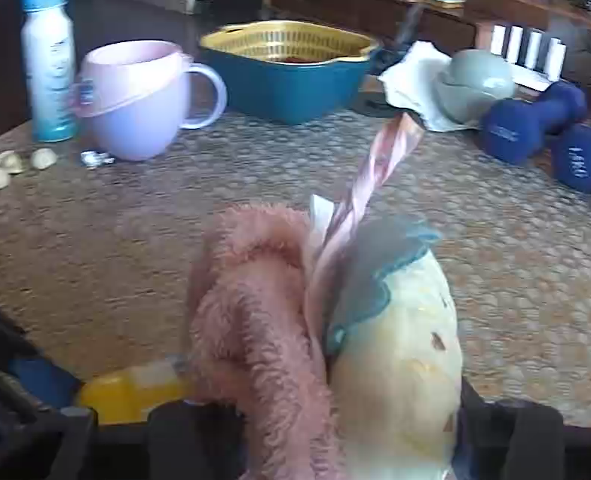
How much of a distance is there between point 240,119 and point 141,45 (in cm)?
14.0

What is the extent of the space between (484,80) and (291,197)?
0.265 metres

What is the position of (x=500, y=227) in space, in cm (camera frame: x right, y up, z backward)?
(16.6, 1.0, -43.4)

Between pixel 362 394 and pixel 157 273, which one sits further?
pixel 157 273

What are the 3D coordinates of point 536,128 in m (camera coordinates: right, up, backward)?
(0.234, 0.111, -0.508)

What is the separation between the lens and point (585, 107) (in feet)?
1.901

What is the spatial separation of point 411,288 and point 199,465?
57mm

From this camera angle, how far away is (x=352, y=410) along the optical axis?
0.099 metres

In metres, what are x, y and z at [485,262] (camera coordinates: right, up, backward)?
(0.138, -0.016, -0.394)

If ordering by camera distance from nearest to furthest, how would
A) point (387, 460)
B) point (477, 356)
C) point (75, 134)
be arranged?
point (387, 460)
point (477, 356)
point (75, 134)

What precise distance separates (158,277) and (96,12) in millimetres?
3402

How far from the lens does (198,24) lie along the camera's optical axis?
9.255 feet

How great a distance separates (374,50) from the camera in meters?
0.574

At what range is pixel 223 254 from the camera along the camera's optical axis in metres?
0.137

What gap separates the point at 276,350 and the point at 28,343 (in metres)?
0.177

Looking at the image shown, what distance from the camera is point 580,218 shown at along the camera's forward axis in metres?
0.451

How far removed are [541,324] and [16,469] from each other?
33.4cm

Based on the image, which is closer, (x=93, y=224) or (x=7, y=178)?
(x=93, y=224)

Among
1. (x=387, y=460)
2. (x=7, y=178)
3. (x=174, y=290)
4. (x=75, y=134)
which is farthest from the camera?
(x=75, y=134)

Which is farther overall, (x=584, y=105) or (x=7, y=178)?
(x=584, y=105)

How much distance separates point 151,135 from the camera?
1.573 feet

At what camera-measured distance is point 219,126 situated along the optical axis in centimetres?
57.5

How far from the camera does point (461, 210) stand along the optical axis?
1.487 feet
